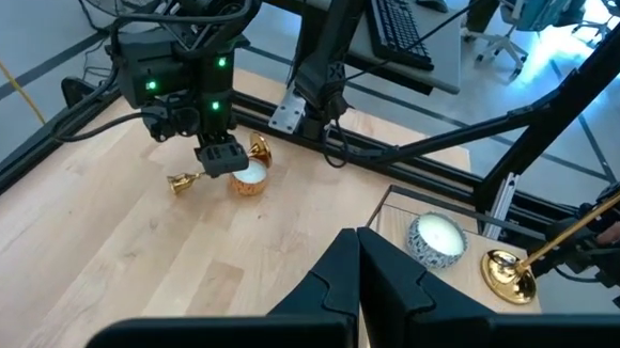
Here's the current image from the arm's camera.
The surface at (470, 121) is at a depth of 100.8 inches.
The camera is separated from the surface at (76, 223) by 18.9 inches.
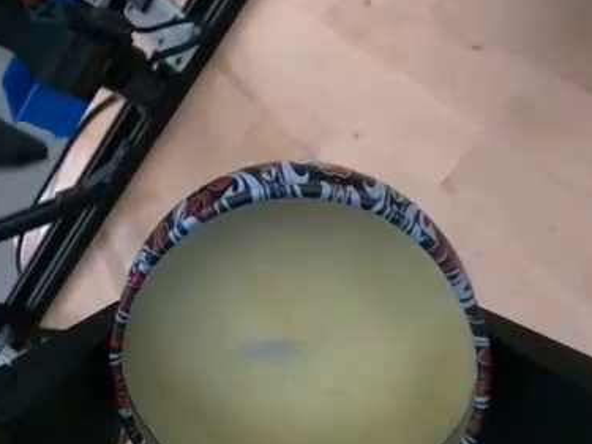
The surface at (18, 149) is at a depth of 3.9 inches.
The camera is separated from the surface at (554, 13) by 13.4 inches.
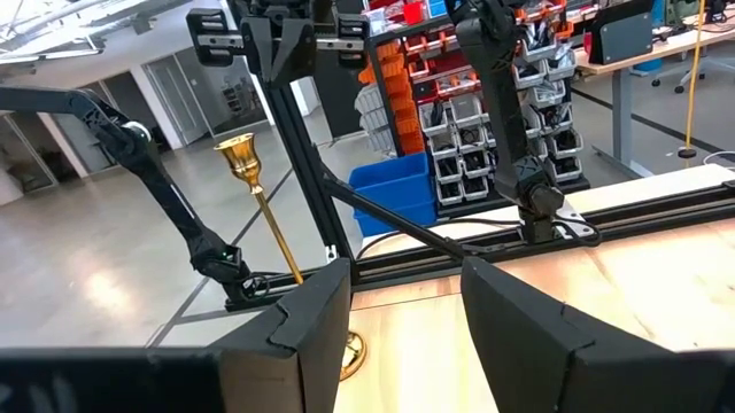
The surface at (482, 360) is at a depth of 3.6 inches.
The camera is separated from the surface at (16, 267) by 157.3 inches.
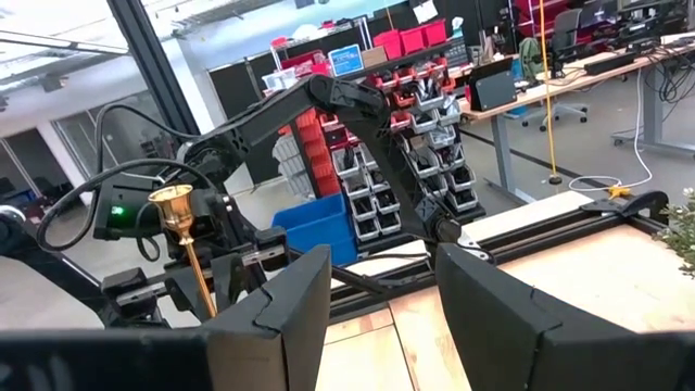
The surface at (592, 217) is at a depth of 28.2 inches.
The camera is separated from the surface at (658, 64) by 89.3 inches.
